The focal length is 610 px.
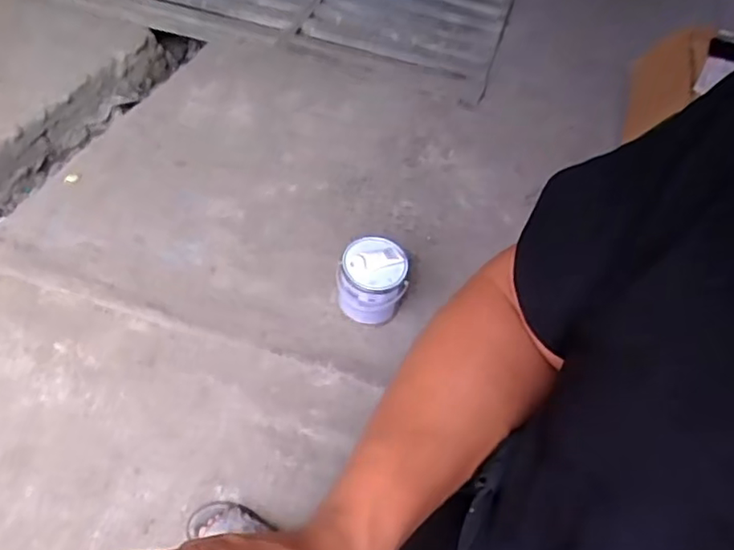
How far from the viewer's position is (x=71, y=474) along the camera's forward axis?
53.71 inches

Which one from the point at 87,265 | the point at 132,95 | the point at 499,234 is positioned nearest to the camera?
the point at 87,265

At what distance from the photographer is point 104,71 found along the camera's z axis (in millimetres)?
2622

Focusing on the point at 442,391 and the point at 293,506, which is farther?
the point at 293,506

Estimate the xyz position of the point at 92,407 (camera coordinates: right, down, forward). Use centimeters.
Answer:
(-64.7, 31.3, 143.7)

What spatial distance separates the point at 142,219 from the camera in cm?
177.6

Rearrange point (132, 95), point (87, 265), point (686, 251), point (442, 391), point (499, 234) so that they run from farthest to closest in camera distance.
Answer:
point (132, 95), point (499, 234), point (87, 265), point (442, 391), point (686, 251)

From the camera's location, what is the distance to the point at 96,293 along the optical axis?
153.3 cm

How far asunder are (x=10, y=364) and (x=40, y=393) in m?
0.096

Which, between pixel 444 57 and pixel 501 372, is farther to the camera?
pixel 444 57

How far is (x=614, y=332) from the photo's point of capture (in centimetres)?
27.3

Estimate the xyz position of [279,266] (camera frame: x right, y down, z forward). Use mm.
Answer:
(-244, -24, 1702)

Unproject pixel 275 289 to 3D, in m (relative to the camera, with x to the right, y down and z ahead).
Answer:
(-0.245, 0.039, 1.635)

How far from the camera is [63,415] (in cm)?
139.6

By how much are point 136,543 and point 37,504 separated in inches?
12.01

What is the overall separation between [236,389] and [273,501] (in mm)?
278

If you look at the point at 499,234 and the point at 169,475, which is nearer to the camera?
the point at 169,475

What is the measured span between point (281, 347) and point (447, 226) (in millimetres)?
758

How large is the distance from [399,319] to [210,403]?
510 millimetres

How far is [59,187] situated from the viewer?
175.7cm

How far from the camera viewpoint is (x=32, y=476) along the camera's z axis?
132.7 cm

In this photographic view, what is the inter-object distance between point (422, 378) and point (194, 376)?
1219 millimetres

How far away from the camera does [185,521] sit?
1.214 meters
